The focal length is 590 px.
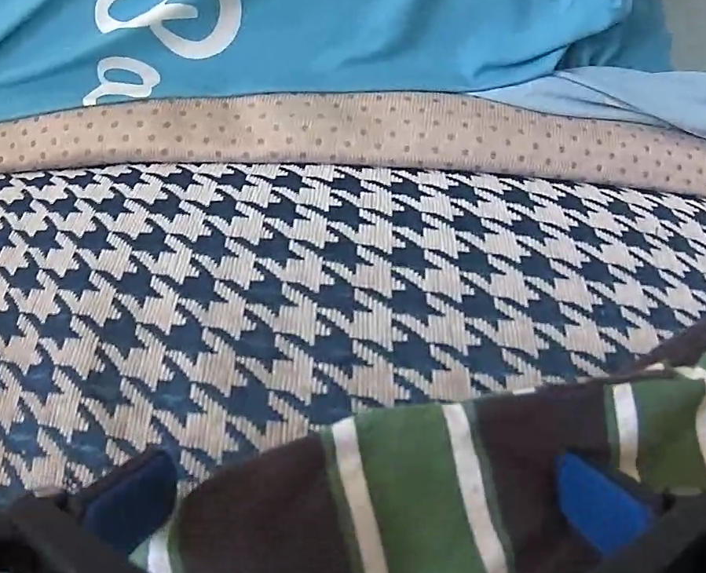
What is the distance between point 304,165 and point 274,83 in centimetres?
4.5

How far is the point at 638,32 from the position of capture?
253 millimetres

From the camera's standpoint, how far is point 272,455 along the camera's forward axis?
135mm

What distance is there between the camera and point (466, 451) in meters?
0.138

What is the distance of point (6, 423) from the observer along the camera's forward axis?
6.44 inches

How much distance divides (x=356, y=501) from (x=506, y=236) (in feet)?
0.440

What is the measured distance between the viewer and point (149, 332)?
7.49 inches

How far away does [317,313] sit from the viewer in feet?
0.646

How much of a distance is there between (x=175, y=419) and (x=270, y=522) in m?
0.058

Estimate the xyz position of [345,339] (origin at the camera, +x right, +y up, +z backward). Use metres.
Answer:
(-0.002, -0.017, -0.191)

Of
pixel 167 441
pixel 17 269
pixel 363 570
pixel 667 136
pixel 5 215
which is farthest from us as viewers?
pixel 667 136

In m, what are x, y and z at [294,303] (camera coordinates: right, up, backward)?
(-0.020, -0.006, -0.200)

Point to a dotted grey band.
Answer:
(353, 131)

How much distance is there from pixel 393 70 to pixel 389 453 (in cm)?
19.4

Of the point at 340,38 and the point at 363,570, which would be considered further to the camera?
the point at 340,38

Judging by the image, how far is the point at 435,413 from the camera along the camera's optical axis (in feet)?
0.470

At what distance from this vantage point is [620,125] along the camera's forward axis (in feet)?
0.851

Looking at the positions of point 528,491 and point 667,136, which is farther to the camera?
point 667,136
